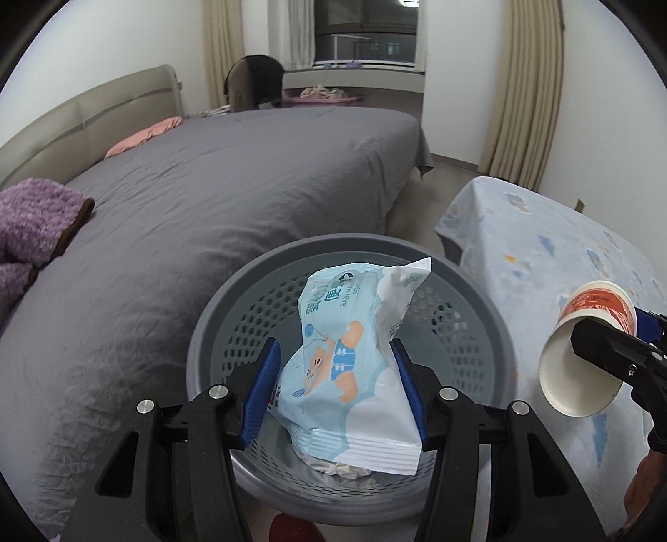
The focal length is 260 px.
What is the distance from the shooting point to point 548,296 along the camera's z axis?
0.751ft

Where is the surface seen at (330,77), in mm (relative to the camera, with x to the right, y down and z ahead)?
(-35, -1882, 1841)

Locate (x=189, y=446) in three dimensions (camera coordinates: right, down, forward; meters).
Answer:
(-0.037, 0.043, 0.048)

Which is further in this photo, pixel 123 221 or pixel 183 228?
pixel 123 221

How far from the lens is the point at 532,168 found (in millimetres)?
1363

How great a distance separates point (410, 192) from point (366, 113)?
0.63 metres

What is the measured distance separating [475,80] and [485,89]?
9.9cm

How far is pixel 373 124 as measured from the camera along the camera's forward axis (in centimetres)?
74.0

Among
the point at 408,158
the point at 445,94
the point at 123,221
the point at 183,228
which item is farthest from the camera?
the point at 445,94

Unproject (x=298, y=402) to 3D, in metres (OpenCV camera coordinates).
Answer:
(-0.013, 0.044, 0.082)

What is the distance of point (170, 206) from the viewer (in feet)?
1.08

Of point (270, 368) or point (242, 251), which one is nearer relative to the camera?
point (270, 368)

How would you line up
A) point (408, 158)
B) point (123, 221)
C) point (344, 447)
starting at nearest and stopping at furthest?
1. point (344, 447)
2. point (123, 221)
3. point (408, 158)

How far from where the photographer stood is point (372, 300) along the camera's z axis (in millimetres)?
101

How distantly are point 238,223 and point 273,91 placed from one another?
1.90m

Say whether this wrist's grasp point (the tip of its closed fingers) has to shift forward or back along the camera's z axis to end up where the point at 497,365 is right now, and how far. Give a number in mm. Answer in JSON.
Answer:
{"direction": "forward", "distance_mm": 33}

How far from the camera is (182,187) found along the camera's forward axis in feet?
1.26

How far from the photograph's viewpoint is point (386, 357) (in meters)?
0.09

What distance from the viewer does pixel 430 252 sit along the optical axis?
0.822ft

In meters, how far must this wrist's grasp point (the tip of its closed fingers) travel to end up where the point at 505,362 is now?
0.14

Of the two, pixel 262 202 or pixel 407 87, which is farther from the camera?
pixel 407 87

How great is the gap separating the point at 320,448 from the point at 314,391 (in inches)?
0.84

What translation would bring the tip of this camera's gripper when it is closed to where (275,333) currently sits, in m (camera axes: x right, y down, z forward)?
(-0.070, 0.030, 0.165)

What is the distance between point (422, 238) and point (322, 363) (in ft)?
3.67

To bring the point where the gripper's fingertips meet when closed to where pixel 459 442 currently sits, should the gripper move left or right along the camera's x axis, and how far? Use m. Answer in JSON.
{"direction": "right", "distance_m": 0.034}

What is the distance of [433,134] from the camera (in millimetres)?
1722

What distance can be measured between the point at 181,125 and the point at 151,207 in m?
1.69
